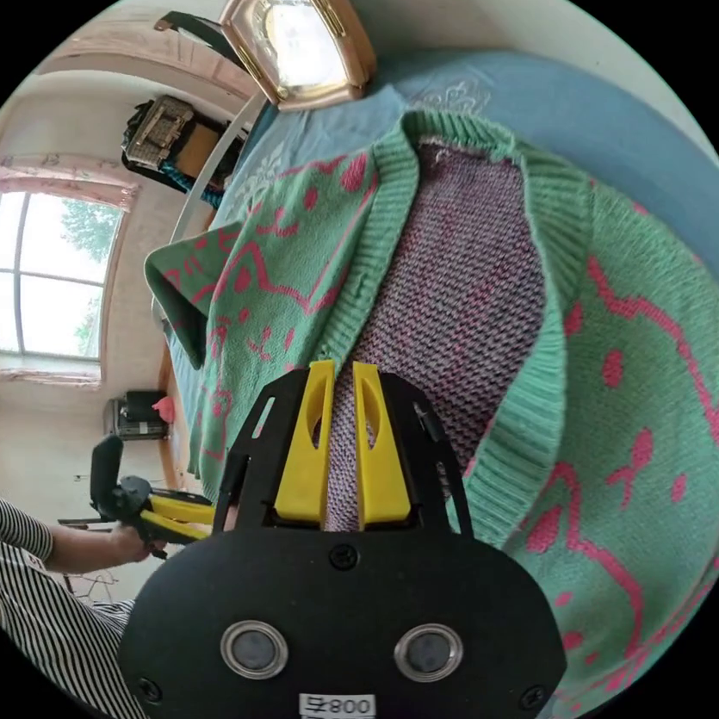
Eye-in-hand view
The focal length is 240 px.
Input: Is the spot at (227,564) more distant from the camera than 18mm? True or false?
Output: true
Input: Is the spot at (174,253) more distant from the camera than 970mm? True or false?
Output: false
Input: Is the spot at (225,238) more distant from the camera than 260mm? True or false?
Output: true
Input: Is the spot at (394,196) more distant from the camera than 500mm? True or false?
Output: false
Input: Is the spot at (454,203) more distant from the camera than 100mm? True or false?
Output: true
Input: Is the spot at (507,227) more distant from the camera than 300mm? True or false?
Output: false
Input: Camera distance of the spot at (182,287)?
Output: 413mm
Input: What is the distance between the spot at (394,196) and the spot at (227,564), measured point to point?
Output: 317mm
